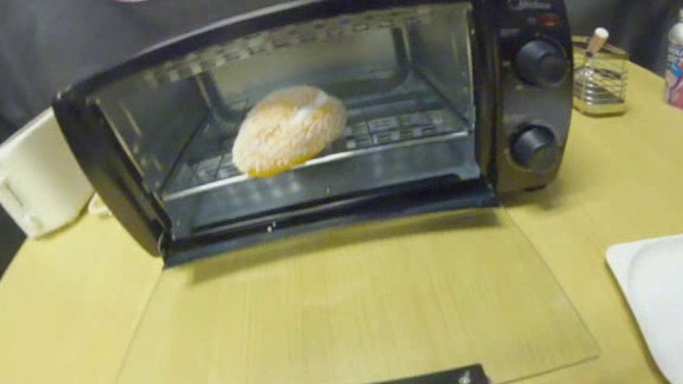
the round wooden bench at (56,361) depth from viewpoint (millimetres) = 252
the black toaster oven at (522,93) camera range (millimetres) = 242
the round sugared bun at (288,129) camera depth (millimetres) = 261
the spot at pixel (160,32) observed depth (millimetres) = 640
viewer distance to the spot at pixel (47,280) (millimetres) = 369
